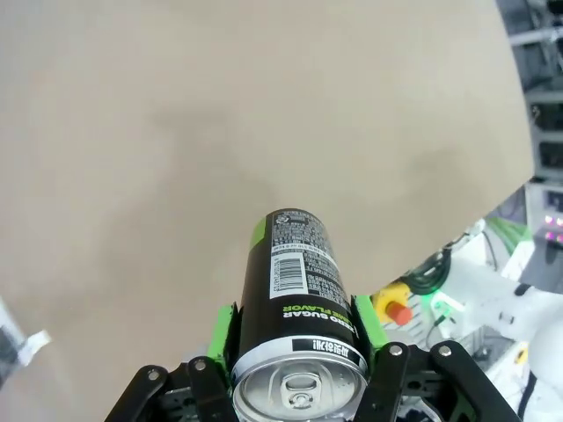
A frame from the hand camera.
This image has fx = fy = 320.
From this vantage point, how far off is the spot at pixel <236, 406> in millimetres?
approximately 104 millimeters
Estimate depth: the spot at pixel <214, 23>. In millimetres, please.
approximately 311 millimeters
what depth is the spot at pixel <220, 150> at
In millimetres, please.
approximately 341 millimeters
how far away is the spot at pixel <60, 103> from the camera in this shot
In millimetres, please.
approximately 271 millimeters
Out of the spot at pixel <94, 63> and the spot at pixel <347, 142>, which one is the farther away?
the spot at pixel <347, 142>
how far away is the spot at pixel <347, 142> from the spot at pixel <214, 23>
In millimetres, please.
approximately 218 millimeters
